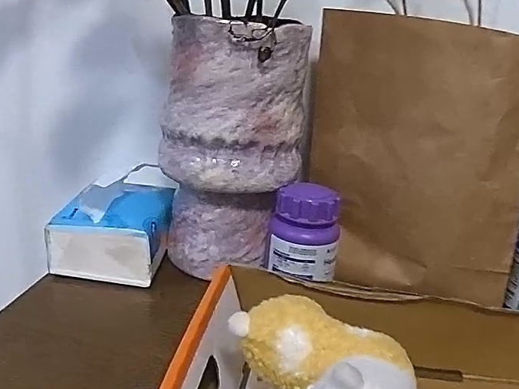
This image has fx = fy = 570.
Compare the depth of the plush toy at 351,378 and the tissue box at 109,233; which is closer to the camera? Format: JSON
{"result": "plush toy"}

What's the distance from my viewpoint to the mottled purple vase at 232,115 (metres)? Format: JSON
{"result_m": 0.456}

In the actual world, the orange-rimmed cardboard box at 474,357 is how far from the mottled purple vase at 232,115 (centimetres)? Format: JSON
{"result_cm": 27.6}

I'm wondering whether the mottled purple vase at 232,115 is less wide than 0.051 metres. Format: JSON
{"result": false}

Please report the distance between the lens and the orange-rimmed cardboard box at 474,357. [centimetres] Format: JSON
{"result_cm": 44.0}

